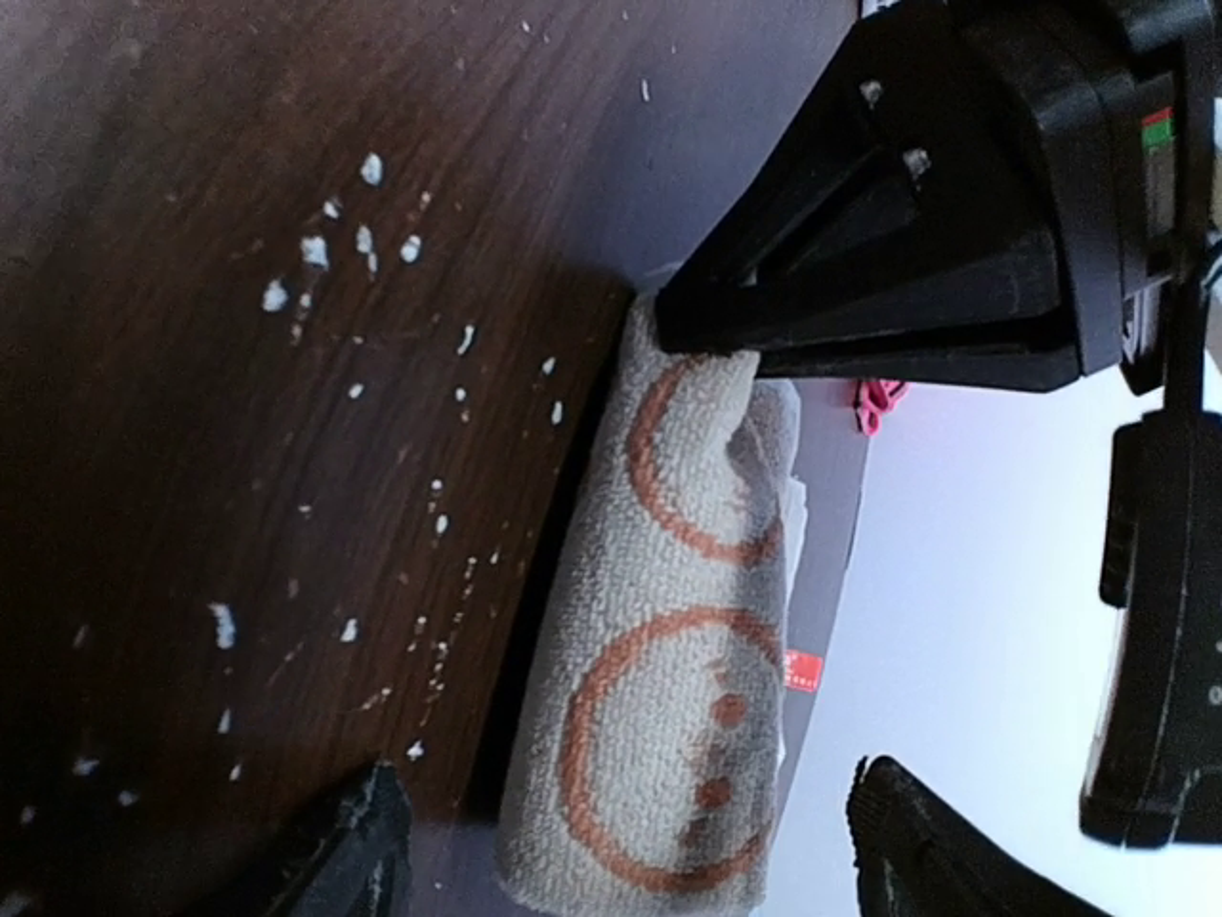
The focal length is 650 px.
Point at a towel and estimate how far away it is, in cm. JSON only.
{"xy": [638, 810], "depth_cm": 9.2}
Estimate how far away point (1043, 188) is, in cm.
6.6
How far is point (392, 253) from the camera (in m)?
0.084
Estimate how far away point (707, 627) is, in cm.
10.4
